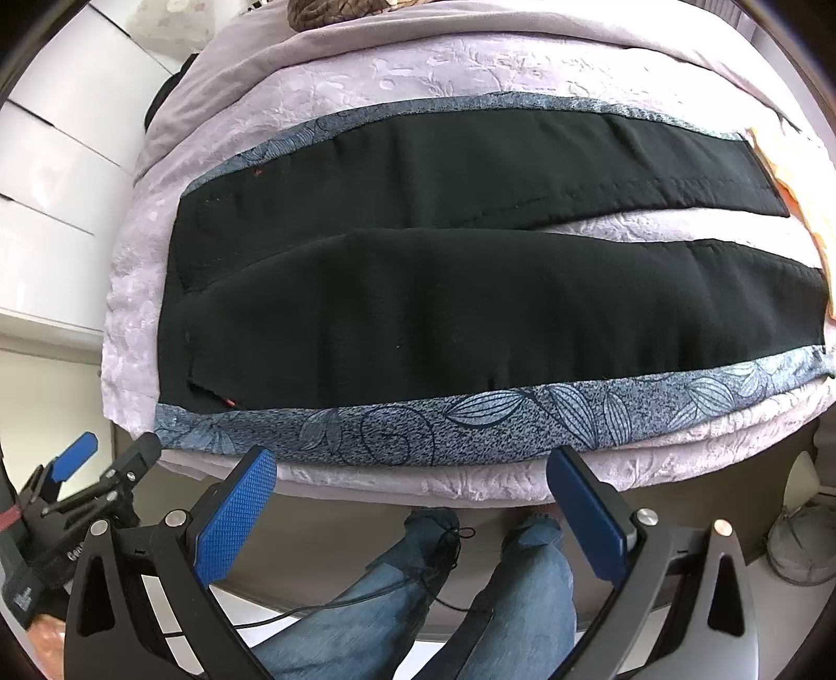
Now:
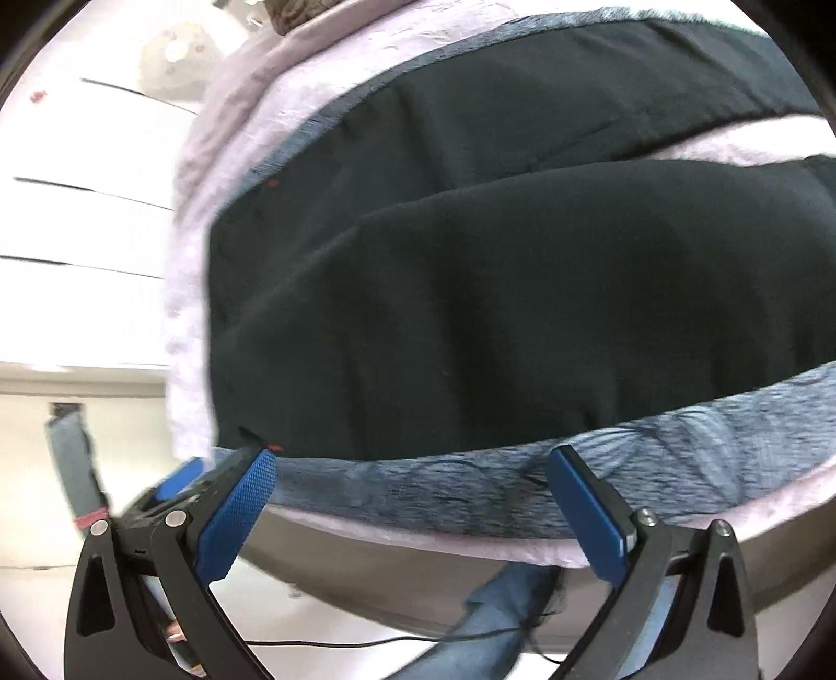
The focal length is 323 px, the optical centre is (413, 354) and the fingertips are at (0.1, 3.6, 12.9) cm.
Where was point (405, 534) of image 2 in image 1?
[348, 473]
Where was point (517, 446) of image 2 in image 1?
[443, 397]
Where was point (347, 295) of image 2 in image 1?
[331, 284]
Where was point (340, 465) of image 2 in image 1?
[303, 413]
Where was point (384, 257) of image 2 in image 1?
[368, 262]
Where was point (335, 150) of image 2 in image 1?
[324, 161]
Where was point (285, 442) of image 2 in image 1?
[248, 398]
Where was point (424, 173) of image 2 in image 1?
[400, 204]
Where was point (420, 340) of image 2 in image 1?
[386, 324]
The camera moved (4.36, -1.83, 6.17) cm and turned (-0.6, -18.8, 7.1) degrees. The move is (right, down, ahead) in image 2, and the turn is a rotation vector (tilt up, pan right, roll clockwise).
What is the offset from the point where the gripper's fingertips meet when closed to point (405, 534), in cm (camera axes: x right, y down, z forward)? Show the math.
Match in image 1: (348, 473)
Lens distortion: too large to triangulate
Depth by eye ~ 16.0 cm
Right of the camera ~ -0.5 cm
Down from the camera ~ 10.0 cm
Offset = (right, down, depth) - fingertips = (-0.5, 10.0, 16.0) - (0.1, 3.6, 12.9) = (-0.6, 6.4, 3.1) cm
Would closing now pinch that exact spot? no
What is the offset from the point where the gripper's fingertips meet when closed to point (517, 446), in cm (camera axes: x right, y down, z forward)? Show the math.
Match in image 1: (443, 397)
Lens distortion: too large to triangulate
Depth by eye ~ 12.2 cm
Right of the camera ~ 4.2 cm
Down from the camera ~ 3.7 cm
Offset = (right, down, depth) - fingertips = (4.2, 3.7, 12.2) - (0.1, 3.6, 12.9) = (4.1, 0.1, -0.7) cm
Would closing now pinch that exact spot? maybe
